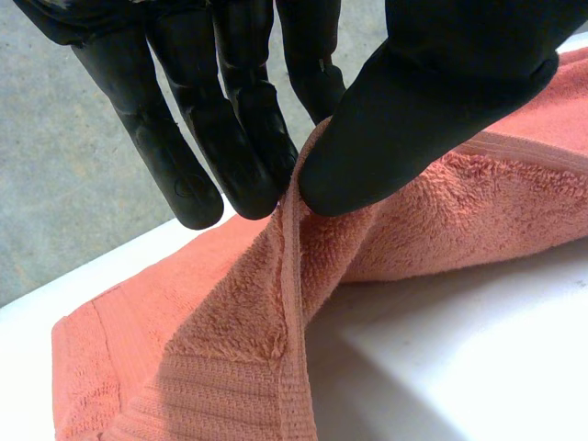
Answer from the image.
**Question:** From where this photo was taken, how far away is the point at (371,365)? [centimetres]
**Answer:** 16.4

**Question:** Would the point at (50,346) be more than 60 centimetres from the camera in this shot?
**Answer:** No.

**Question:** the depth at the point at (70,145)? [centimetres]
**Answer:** 58.4

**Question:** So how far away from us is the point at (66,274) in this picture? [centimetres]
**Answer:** 60.7

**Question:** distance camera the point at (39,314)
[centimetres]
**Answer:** 45.2

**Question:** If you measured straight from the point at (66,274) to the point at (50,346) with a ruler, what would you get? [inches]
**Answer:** 12.5

